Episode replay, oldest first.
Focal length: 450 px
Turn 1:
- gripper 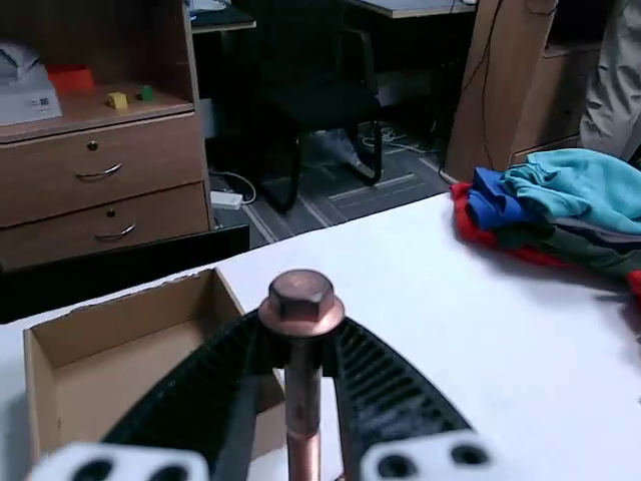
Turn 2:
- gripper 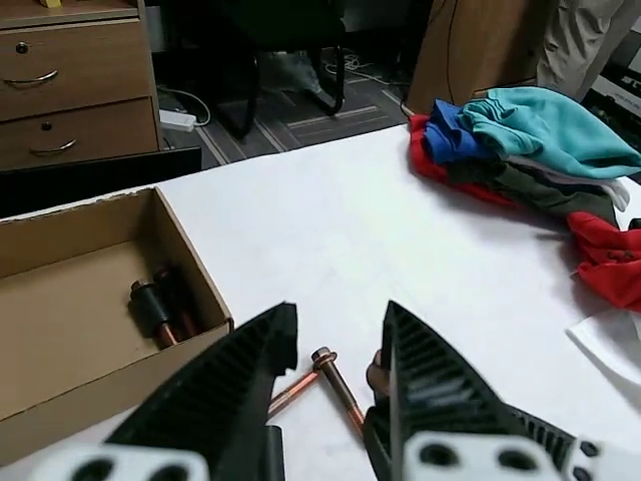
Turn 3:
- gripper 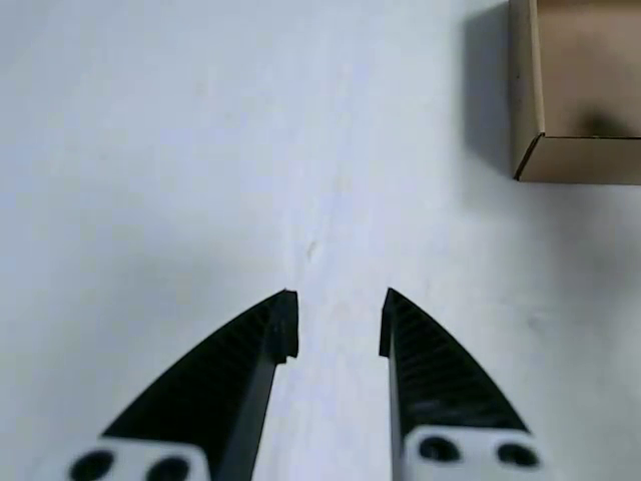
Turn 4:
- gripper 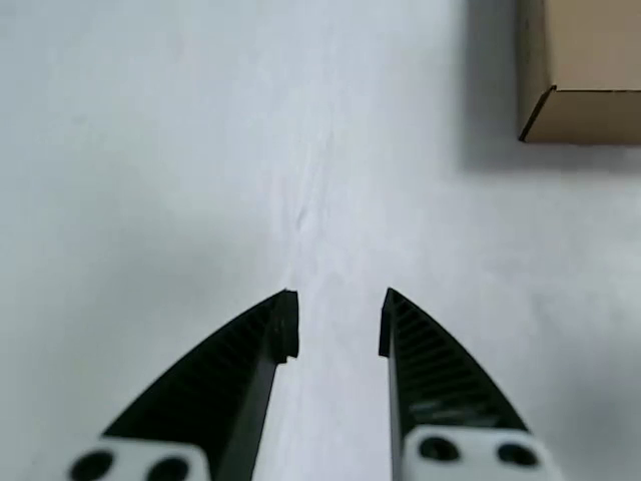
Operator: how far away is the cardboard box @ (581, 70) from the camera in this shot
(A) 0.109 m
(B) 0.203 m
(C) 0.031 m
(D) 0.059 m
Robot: B
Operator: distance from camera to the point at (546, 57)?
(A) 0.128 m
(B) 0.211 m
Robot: B
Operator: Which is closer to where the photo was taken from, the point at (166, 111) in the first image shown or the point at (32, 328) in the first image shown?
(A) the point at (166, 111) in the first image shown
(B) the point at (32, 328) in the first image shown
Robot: B
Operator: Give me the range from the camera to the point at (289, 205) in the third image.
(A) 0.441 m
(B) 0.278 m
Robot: B
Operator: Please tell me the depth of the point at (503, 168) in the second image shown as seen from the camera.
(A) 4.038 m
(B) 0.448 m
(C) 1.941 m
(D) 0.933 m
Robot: B
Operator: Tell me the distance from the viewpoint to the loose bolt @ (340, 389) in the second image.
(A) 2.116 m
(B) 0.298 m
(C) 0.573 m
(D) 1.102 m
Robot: B
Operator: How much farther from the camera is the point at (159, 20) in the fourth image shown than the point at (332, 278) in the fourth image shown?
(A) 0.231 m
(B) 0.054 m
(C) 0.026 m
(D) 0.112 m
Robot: B
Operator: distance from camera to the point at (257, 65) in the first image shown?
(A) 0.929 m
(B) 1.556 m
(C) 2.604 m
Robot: B
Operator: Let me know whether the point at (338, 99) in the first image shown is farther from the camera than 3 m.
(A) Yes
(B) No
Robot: B
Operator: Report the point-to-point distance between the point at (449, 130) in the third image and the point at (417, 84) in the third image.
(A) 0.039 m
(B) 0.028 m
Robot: A
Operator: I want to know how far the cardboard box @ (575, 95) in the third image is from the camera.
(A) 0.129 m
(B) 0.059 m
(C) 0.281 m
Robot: C
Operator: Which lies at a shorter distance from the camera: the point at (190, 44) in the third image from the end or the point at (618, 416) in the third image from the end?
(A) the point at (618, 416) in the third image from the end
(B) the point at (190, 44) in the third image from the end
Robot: A
